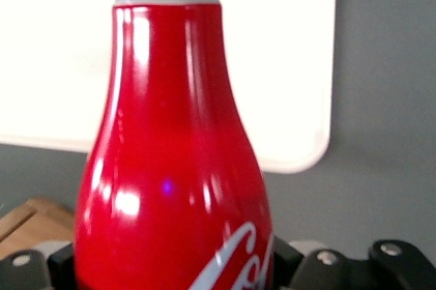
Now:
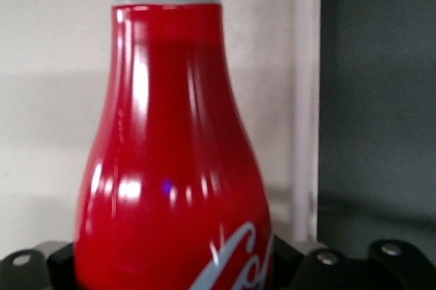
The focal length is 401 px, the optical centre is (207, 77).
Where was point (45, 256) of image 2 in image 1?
on the gripper
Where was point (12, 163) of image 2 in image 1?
hidden
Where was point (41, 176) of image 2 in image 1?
hidden
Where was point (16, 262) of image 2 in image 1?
on the gripper
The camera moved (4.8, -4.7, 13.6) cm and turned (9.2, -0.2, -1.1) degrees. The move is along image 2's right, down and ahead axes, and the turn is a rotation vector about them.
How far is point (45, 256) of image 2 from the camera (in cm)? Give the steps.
Same point in image 1: it moves with the camera, so can't triangulate
Depth ≈ 10.7 cm
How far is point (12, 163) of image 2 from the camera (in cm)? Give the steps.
Same point in image 1: hidden, so can't triangulate
Depth ≈ 19.5 cm
